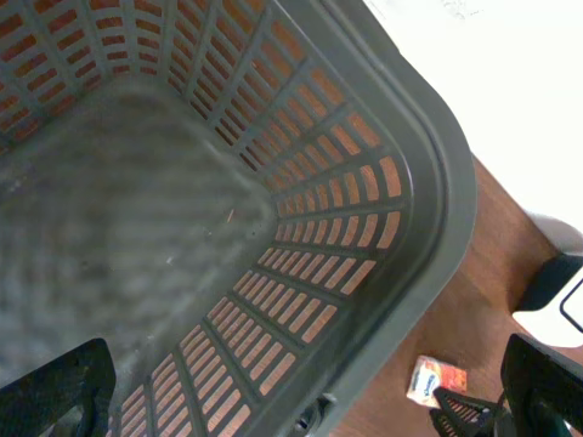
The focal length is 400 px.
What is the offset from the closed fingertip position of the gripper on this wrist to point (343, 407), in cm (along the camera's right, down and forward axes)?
(2.0, 5.5, 8.8)

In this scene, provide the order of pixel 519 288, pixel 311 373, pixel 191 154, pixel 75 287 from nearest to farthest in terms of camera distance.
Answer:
pixel 311 373 < pixel 75 287 < pixel 191 154 < pixel 519 288

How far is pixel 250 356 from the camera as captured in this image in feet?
0.866

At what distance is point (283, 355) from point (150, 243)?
22.8 centimetres

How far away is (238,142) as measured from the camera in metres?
0.398

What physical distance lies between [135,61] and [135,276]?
20.8cm

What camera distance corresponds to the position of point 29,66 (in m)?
0.299

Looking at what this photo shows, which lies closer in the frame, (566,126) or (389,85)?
(389,85)

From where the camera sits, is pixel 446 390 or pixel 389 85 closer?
pixel 389 85

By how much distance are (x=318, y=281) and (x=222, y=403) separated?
10.0 centimetres

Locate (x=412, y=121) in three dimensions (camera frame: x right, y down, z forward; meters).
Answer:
(0.065, -0.052, 0.210)

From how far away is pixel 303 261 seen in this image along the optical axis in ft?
1.077

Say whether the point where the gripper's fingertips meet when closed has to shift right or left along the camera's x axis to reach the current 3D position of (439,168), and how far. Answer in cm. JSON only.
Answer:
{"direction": "right", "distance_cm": 7.7}

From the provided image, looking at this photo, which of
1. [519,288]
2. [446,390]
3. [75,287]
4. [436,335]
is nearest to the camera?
[75,287]

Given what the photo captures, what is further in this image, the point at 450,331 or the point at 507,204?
the point at 507,204

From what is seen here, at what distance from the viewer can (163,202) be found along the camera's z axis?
16.21 inches

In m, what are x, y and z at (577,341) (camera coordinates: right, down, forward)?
(0.399, 0.172, 0.525)

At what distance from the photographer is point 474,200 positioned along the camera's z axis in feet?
0.690

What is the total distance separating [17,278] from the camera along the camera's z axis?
37.0 centimetres

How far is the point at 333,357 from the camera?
0.641ft

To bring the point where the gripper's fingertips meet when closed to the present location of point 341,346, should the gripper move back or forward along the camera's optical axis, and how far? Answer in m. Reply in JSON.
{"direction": "forward", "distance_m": 0.102}

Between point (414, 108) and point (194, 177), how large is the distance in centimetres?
27.3

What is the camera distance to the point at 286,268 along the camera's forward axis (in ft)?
1.137

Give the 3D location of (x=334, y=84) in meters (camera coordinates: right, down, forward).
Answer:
(0.025, -0.079, 0.230)

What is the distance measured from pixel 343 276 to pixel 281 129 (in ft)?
0.434

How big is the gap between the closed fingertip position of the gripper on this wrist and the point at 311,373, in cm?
10.9

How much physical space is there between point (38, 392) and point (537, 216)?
66.5 centimetres
